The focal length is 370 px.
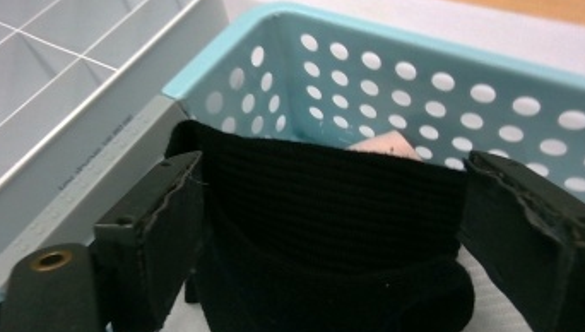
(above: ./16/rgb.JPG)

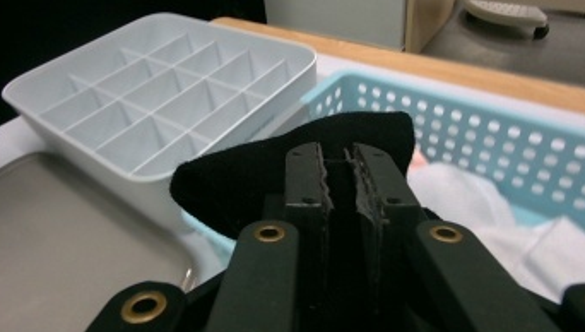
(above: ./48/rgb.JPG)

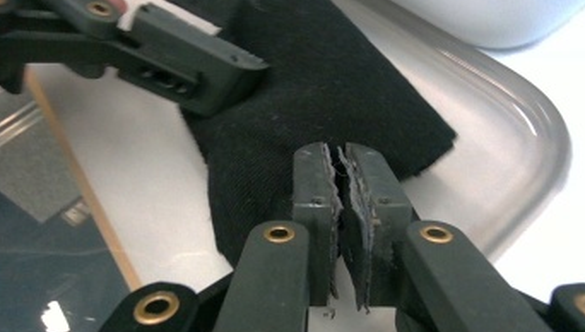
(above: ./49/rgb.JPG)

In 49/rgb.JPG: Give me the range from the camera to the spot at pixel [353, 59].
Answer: 11 cm.
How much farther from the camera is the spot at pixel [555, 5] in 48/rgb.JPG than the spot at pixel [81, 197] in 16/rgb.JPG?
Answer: 105 cm.
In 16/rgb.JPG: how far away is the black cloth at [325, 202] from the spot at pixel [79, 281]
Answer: 7 cm.
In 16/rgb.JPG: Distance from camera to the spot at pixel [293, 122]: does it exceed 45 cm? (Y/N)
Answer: N.
